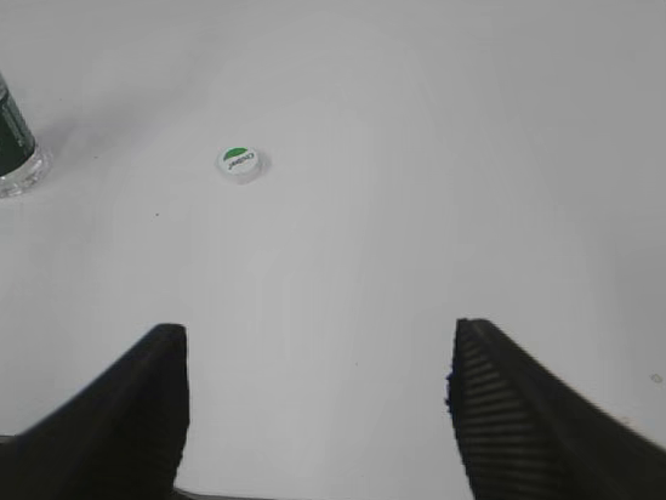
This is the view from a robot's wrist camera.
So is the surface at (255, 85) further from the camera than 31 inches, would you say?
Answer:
No
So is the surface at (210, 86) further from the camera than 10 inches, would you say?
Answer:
Yes
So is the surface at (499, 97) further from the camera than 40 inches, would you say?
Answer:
No
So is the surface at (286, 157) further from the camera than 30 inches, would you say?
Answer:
No
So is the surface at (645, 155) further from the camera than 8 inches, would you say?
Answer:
Yes
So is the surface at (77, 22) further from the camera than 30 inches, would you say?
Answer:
No
